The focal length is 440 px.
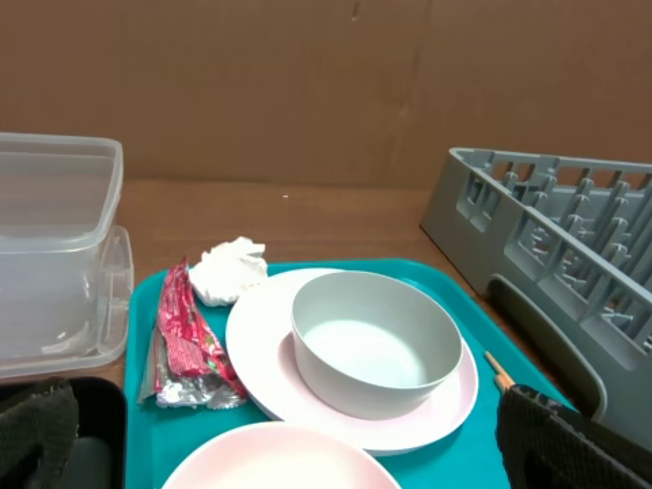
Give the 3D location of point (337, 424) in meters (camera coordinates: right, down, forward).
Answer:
(0.007, 0.113, 0.278)

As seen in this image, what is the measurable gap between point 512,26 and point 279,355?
55.0cm

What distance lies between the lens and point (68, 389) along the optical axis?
89 mm

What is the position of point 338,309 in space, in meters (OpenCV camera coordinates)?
(0.010, 0.052, 0.362)

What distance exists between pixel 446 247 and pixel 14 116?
0.536 m

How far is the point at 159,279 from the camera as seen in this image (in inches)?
14.25

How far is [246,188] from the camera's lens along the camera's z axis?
60.0cm

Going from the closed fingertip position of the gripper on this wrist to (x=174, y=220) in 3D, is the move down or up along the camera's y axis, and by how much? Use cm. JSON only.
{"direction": "up", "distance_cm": 6.1}

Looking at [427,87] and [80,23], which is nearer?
[80,23]

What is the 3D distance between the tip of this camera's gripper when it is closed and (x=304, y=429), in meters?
0.149

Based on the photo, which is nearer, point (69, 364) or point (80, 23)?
point (69, 364)

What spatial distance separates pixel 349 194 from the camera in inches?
25.30

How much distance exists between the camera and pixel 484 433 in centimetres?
30.8

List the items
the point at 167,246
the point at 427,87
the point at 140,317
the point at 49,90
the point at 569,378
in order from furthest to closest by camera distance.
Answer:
the point at 427,87
the point at 49,90
the point at 167,246
the point at 569,378
the point at 140,317

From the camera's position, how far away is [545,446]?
0.082 metres

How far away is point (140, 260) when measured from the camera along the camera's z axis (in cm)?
41.4

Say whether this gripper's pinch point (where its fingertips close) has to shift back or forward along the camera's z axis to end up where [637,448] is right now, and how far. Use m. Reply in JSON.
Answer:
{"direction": "back", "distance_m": 0.025}

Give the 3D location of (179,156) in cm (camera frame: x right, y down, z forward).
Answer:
(-19.5, -11.7, 57.3)

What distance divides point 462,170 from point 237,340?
332 mm

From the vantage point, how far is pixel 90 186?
39.2 cm

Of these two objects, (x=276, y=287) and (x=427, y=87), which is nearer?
(x=276, y=287)

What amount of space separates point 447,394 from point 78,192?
1.175ft

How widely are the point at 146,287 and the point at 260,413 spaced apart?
0.478 feet

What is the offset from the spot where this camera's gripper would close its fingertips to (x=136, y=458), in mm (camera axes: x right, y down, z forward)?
(-98, 87, 145)

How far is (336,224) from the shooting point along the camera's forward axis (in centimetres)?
55.1

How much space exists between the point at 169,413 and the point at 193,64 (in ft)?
1.356

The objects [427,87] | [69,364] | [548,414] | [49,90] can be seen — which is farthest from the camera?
[427,87]
